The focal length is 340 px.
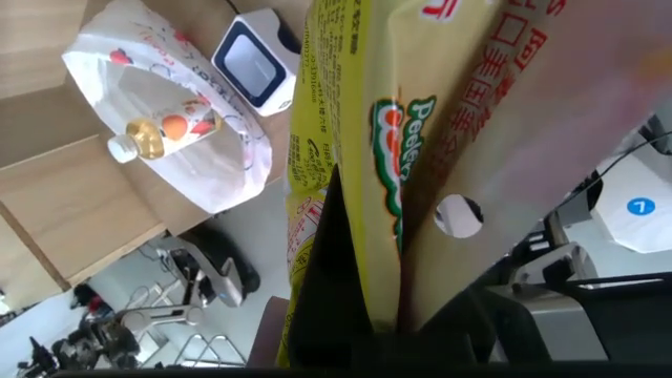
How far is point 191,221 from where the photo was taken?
0.84 metres

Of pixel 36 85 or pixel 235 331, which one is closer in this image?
pixel 36 85

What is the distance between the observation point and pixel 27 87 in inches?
30.46

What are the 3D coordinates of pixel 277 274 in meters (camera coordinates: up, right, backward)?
(-0.504, -0.337, -2.002)

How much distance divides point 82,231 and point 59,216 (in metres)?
0.06

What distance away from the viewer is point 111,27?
49.1cm

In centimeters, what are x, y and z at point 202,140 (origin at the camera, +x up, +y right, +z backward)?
(8.9, -24.7, -63.4)

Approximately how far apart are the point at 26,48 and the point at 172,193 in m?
0.39

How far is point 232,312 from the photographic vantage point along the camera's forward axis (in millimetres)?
2468

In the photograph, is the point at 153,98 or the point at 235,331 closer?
the point at 153,98

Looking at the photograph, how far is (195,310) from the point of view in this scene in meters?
2.01

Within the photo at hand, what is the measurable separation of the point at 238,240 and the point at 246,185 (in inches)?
62.56

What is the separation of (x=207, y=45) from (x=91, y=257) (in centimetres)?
61.1

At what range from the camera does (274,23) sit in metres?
0.45

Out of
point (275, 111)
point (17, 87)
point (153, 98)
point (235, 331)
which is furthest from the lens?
point (235, 331)

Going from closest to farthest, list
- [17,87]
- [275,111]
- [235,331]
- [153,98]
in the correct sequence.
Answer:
[275,111]
[153,98]
[17,87]
[235,331]

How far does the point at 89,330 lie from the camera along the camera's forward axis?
175.1cm

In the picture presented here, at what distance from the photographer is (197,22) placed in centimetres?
54.0

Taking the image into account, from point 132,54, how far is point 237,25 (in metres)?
0.19

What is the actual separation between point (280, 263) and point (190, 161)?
1.42 metres

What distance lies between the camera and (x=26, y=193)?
76.0 centimetres

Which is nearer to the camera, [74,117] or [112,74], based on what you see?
[112,74]

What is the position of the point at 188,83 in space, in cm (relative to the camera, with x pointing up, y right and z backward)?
(15.7, -22.1, -51.3)
